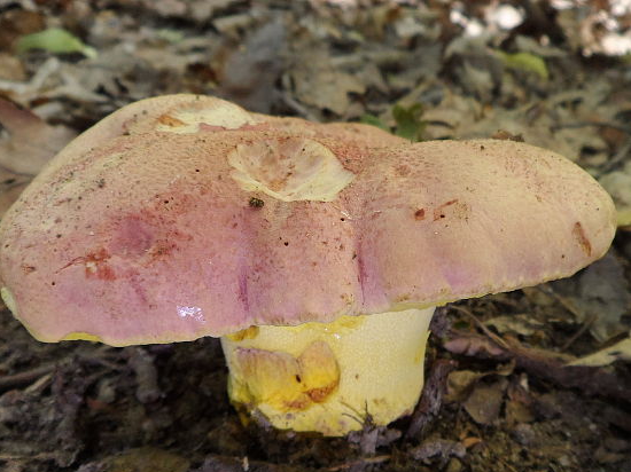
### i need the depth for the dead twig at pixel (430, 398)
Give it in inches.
7.0 inches.

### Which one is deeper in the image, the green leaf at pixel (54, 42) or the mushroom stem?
The green leaf.

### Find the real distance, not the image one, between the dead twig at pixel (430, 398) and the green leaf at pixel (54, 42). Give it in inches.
9.4 inches.

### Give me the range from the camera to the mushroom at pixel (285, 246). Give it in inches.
5.1 inches.

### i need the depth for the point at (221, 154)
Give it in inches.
5.7 inches.

